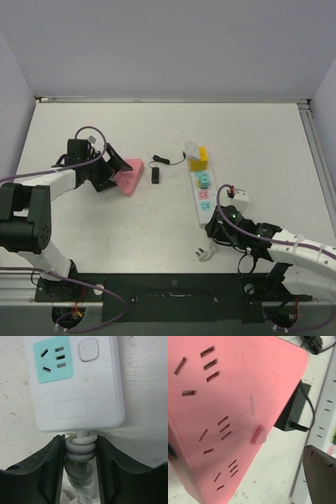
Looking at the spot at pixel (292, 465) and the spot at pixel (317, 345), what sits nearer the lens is the spot at pixel (317, 345).
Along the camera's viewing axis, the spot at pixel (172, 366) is 8.8 centimeters out.
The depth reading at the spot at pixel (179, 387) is 9.5 centimeters.
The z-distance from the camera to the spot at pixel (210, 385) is 10.8 centimeters.
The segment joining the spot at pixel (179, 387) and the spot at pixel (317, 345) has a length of 19.6 centimeters.
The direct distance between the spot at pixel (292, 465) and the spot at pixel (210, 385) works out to 29.0 centimeters.
